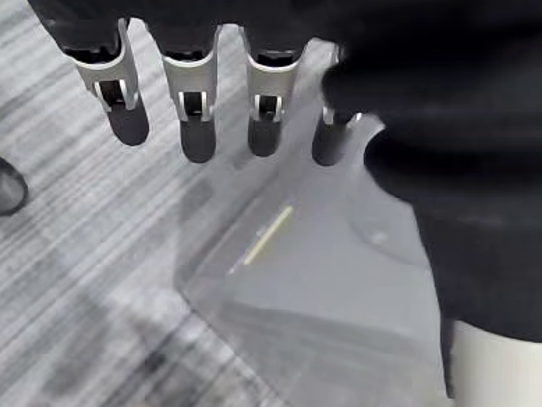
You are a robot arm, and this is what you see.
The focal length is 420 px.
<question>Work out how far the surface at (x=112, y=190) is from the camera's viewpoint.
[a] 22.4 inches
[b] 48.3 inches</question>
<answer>[a]</answer>
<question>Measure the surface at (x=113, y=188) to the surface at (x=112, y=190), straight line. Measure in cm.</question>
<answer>0.3 centimeters</answer>
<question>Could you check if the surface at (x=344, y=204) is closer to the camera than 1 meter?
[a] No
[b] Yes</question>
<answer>[b]</answer>
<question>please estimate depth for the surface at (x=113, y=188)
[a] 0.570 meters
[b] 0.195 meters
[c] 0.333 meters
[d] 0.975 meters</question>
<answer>[a]</answer>
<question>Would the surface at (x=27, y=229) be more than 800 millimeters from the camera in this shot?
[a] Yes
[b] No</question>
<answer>[b]</answer>
